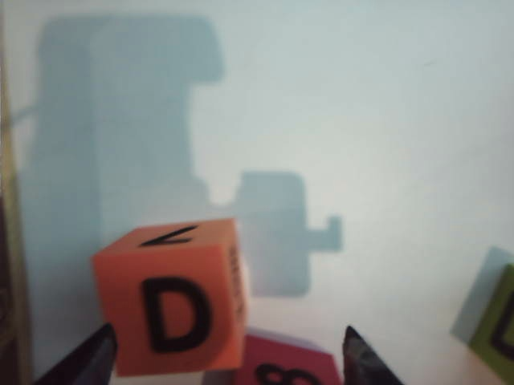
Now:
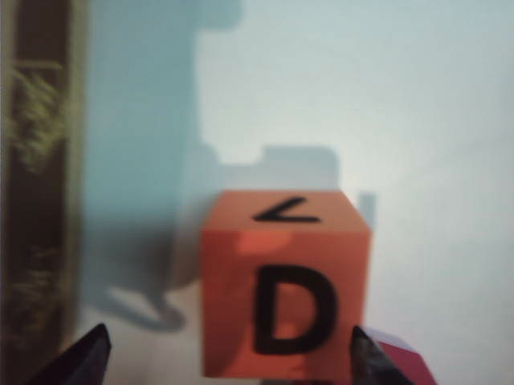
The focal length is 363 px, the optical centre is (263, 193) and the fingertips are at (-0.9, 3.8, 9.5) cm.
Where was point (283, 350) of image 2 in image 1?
[176, 348]
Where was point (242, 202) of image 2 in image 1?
[143, 234]
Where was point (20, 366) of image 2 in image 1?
out of view
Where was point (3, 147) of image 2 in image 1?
out of view
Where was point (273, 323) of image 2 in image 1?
[163, 326]
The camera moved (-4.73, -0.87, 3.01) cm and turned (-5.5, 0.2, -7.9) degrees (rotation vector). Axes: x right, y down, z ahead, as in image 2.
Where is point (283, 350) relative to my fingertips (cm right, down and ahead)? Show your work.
In image 1: (176, 348)
Lens distortion: small
With the camera's turn undone = (176, 348) rotated by (5.5, -0.2, 7.9) degrees = (160, 296)
Shift in x = 160 − 283 = -123 px
Pixels from centre = 160 − 263 = -103 px
Depth = (focal length × move right − pixels from centre × move ahead) ÷ shift = (363 × (-4.73) − (-103) × 3.01) ÷ (-123) = (-1716.99 − (-310.03)) ÷ (-123) = -1406.96 ÷ (-123) = 11.4 cm
Right of the camera = (x − centre x) × depth ÷ focal length = (283 − 263) × 11.4 ÷ 363 = 0.6 cm
Down from the camera = (y − centre y) × depth ÷ focal length = (350 − 193) × 11.4 ÷ 363 = 4.9 cm
From the fingertips = (right, down, depth) − fingertips = (0.6, 4.9, 11.4) − (-0.9, 3.8, 9.5) = (1.5, 1.1, 1.9) cm
If I closed now, would that point be between the fingertips? no
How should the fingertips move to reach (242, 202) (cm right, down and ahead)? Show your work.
In image 1: (143, 234)
Lens distortion: small
With the camera's turn undone = (143, 234) rotated by (5.5, -0.2, 7.9) degrees = (140, 182)
Shift in x = 140 − 242 = -102 px
Pixels from centre = 140 − 263 = -123 px
Depth = (focal length × move right − pixels from centre × move ahead) ÷ shift = (363 × (-4.73) − (-123) × 3.01) ÷ (-102) = (-1716.99 − (-370.23)) ÷ (-102) = -1346.76 ÷ (-102) = 13.2 cm
Right of the camera = (x − centre x) × depth ÷ focal length = (242 − 263) × 13.2 ÷ 363 = -0.8 cm
Down from the camera = (y − centre y) × depth ÷ focal length = (202 − 193) × 13.2 ÷ 363 = 0.3 cm
From the fingertips = (right, down, depth) − fingertips = (-0.8, 0.3, 13.2) − (-0.9, 3.8, 9.5) = (0.1, -3.5, 3.7) cm
If I closed now, would that point be between the fingertips? no
